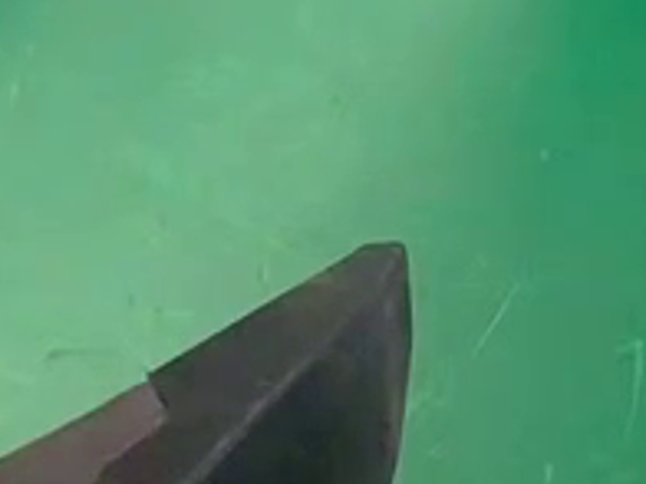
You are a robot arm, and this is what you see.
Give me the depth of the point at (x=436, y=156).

It's about 27 centimeters away.

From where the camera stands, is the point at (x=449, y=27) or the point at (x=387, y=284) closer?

It's the point at (x=387, y=284).

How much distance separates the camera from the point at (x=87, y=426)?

I'd say 7 centimeters.

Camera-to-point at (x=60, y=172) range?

It's 25 centimeters away.

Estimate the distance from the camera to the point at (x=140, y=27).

Around 26 centimeters.

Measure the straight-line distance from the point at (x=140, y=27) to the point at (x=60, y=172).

Roughly 4 centimeters in a straight line.

